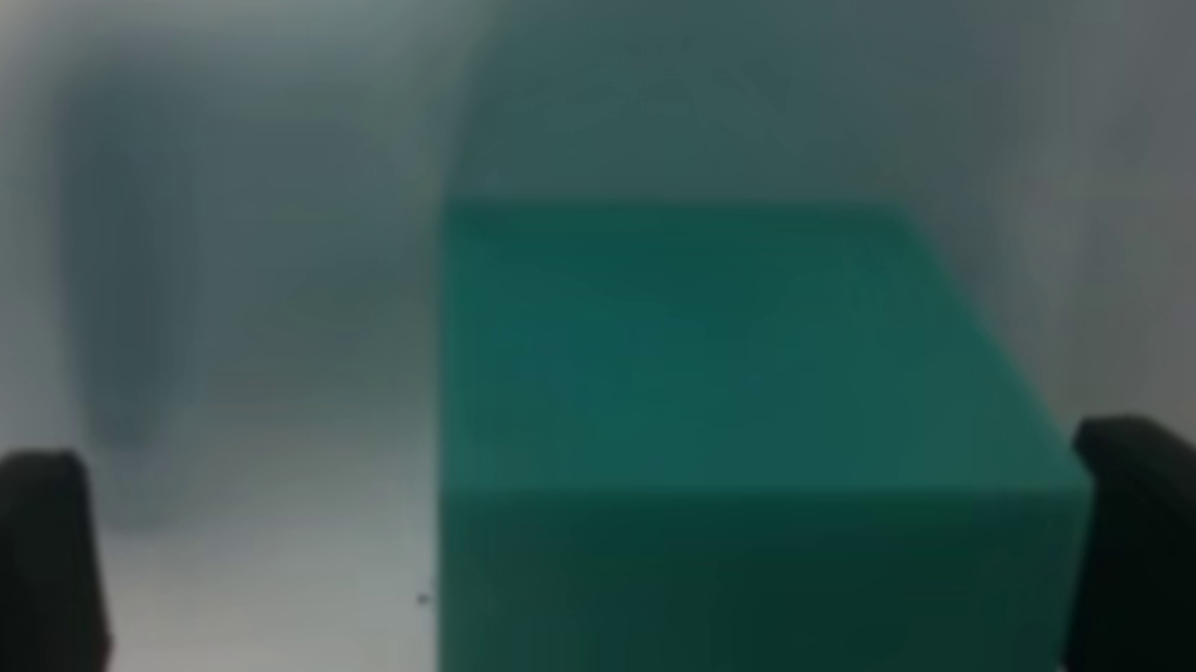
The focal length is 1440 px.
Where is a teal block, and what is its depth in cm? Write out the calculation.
Location: (754, 477)
Edges: (441, 457), (1072, 457)
Span in pixels = 1072 - 441 = 631 px
True span ≈ 4.3 cm
Distance = focal length · true span / span in pixels = 1440 · 4.3 / 631 = 9.8 cm
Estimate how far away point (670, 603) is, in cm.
9.5
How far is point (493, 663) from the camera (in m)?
0.097
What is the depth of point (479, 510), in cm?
9.3
